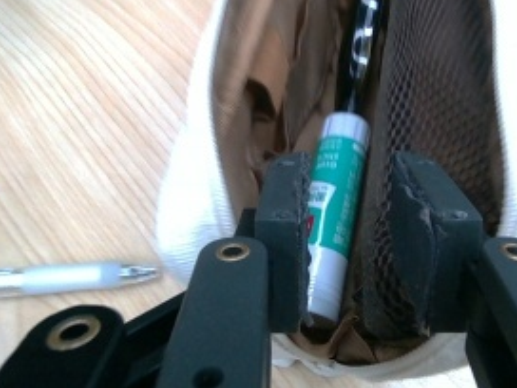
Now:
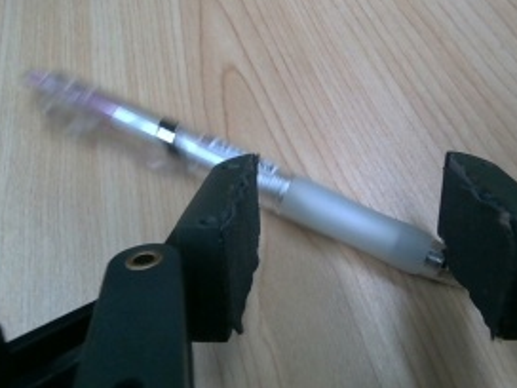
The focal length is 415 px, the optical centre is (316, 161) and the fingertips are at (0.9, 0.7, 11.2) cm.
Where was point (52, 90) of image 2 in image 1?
out of view
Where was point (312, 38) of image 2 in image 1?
[36, 153]
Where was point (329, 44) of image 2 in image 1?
[50, 154]
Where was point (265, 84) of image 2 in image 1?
[3, 203]
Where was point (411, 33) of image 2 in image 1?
[113, 127]
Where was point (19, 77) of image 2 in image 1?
out of view
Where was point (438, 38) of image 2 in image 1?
[133, 126]
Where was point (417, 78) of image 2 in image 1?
[118, 163]
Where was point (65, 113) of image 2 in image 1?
out of view
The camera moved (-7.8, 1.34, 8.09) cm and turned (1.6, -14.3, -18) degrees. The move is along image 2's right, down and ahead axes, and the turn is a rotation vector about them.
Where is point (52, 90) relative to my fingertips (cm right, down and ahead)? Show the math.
Same point in image 1: out of view, so can't triangulate
Estimated depth ≈ 14.1 cm
Right of the camera = (x - centre x) · depth / focal length = (52 - 316) · 14.1 / 415 = -9.0 cm
Down from the camera = (y - centre y) · depth / focal length = (90 - 161) · 14.1 / 415 = -2.4 cm
Offset = (right, down, depth) - fingertips = (-9.0, -2.4, 14.1) - (0.9, 0.7, 11.2) = (-9.9, -3.1, 2.9) cm
Between the fingers? no
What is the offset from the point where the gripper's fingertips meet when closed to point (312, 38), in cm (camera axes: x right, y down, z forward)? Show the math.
Same point in image 1: (36, 153)
Lens distortion: small
Without the rotation = (36, 153) rotated by (-1.6, 14.3, 18) degrees = (178, 104)
Shift in x = 178 - 312 = -134 px
Pixels from centre = 178 - 316 = -138 px
Depth = (focal length · move right - pixels from centre · move ahead) / shift = (415 · (-7.8) - (-138) · 8.09) / (-134) = (-3237 - (-1116.42)) / (-134) = -2120.58 / (-134) = 15.8 cm
Right of the camera = (x - centre x) · depth / focal length = (312 - 316) · 15.8 / 415 = -0.2 cm
Down from the camera = (y - centre y) · depth / focal length = (38 - 161) · 15.8 / 415 = -4.7 cm
Offset = (right, down, depth) - fingertips = (-0.2, -4.7, 15.8) - (0.9, 0.7, 11.2) = (-1.1, -5.4, 4.6) cm
Between the fingers? no
